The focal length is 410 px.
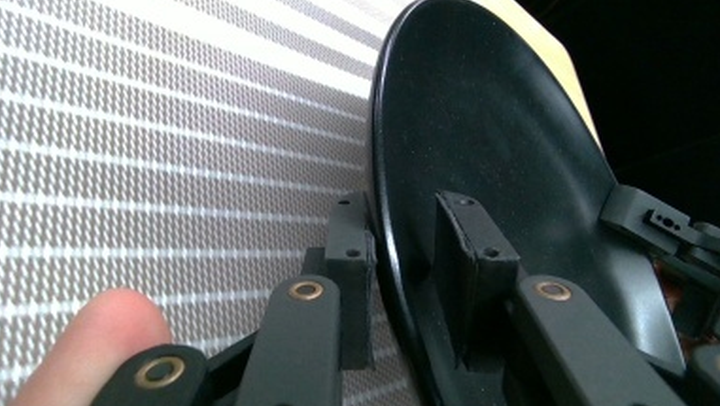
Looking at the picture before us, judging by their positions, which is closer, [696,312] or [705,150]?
[696,312]

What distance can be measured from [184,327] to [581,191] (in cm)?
20.3

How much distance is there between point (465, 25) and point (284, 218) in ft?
0.394

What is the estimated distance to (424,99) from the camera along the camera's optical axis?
16.7 cm

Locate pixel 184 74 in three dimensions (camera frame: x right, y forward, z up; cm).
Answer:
(-5.7, 13.4, 4.2)

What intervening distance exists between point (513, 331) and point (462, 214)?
0.029m

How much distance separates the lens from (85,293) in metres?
0.098

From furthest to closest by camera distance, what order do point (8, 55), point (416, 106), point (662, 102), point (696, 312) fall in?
point (662, 102) > point (696, 312) > point (416, 106) > point (8, 55)

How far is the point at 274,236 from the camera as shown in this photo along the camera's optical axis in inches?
5.50

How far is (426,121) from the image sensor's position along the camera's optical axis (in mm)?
165

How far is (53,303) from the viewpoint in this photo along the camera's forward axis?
0.093m

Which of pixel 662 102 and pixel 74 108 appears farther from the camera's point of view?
pixel 662 102

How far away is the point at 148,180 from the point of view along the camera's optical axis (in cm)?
11.6

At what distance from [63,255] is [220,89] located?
72 millimetres

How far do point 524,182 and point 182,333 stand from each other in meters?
0.163

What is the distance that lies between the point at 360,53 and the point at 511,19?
0.272 m

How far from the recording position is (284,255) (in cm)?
14.0

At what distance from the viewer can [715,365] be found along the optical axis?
0.057 meters

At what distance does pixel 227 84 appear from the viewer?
14.5 cm

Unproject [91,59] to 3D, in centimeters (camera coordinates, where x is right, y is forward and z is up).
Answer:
(-7.5, 11.5, 4.0)

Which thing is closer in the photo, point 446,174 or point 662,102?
point 446,174

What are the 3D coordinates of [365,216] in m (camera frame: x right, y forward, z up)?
(0.001, 0.094, -0.003)

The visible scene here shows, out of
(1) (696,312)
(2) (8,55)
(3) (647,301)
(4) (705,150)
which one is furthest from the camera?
(4) (705,150)
